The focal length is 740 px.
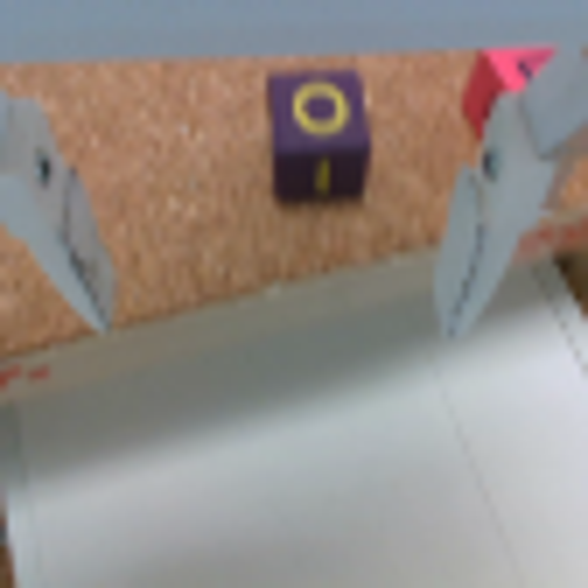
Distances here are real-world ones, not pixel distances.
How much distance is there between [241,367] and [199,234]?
0.359 ft

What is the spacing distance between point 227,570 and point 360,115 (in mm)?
207

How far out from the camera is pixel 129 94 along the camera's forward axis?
308 mm

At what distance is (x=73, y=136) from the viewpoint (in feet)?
0.978

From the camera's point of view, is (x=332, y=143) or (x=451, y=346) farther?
(x=451, y=346)

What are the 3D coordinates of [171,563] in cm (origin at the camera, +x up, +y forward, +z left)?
(-12.1, 33.2, 5.8)

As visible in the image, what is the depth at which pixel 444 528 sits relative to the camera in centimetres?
34.1

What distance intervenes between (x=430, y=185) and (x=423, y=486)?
0.477 feet

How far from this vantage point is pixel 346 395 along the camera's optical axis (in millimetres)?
367

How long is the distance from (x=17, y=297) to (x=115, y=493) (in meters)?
0.122

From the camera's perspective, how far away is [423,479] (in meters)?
0.350

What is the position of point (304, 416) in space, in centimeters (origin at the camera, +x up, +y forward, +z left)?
(-6.0, 36.2, -0.2)

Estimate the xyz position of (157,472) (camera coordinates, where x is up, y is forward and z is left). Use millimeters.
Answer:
(-84, 349, 68)

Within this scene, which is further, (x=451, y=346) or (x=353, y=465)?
(x=451, y=346)

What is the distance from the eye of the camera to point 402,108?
1.011 ft

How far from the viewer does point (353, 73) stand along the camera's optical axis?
10.69 inches

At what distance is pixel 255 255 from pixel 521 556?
0.187 metres

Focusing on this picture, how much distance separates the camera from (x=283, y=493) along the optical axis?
0.346 metres

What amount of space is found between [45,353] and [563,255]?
28.9 cm

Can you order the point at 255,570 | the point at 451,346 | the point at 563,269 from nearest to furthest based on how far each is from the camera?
the point at 255,570 < the point at 451,346 < the point at 563,269

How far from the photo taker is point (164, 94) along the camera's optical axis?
0.308 metres

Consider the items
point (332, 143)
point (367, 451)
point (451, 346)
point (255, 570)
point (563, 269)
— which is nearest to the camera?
point (332, 143)

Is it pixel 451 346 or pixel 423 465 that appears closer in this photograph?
pixel 423 465
